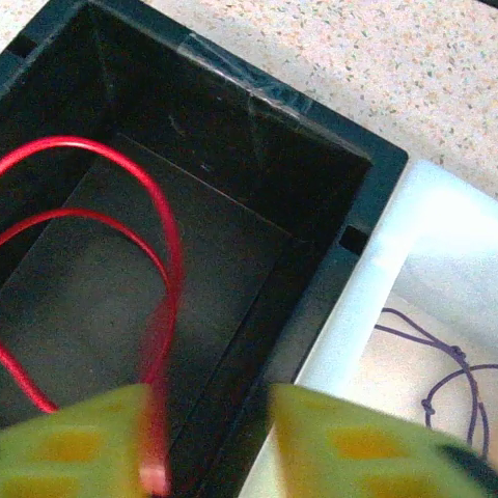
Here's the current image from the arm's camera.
Input: What's the left-right, up-down, front-back correction to get the jaws on the white plastic box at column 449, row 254? Roughly is fine.
Output: 8 centimetres right, 1 centimetre up and 5 centimetres forward in the hand's frame.
